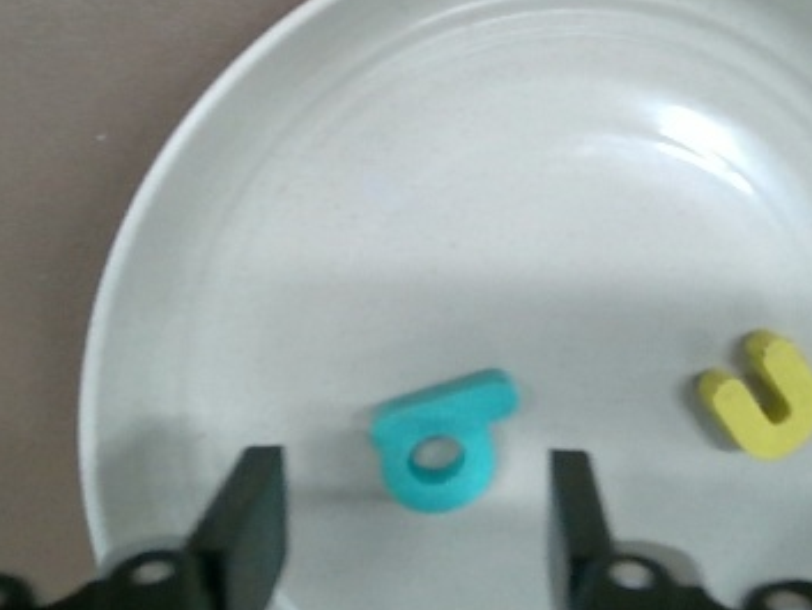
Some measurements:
In the wrist view, the vertical jog that puts the tool tip in line with the plate at (544, 148) is 6.2 cm up.
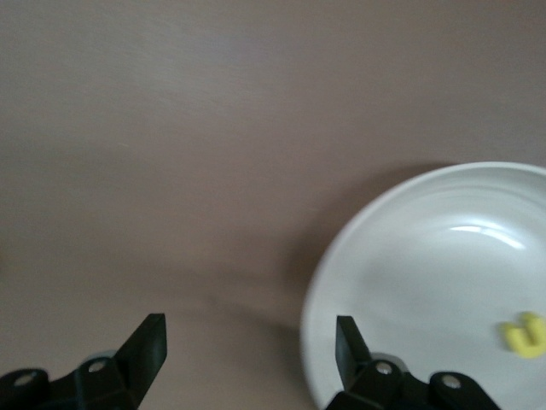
In the wrist view, the vertical jog that puts the tool tip in line with the beige plate at (409, 255) is 2.5 cm up.
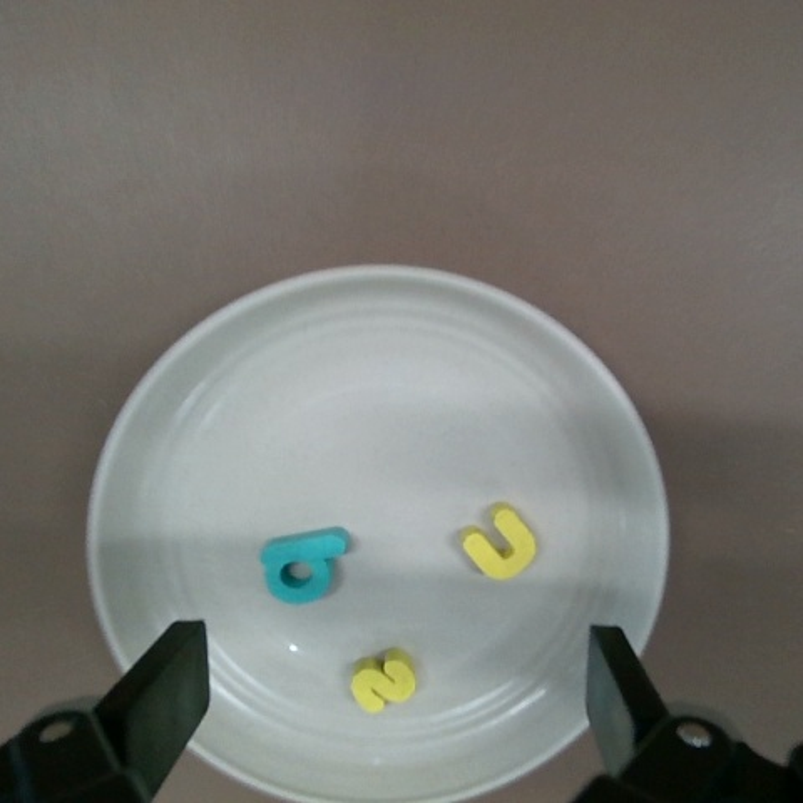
In the wrist view, the vertical jog that puts the tool tip in line with the beige plate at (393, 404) is 5.1 cm up.
